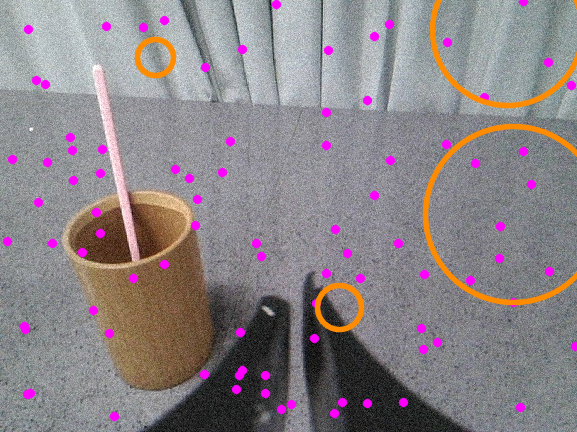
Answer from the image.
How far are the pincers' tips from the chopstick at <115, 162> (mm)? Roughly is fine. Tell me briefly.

That's about 235 mm.

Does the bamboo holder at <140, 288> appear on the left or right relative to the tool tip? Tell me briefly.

My answer: left.

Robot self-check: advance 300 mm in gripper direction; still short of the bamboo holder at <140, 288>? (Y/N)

N

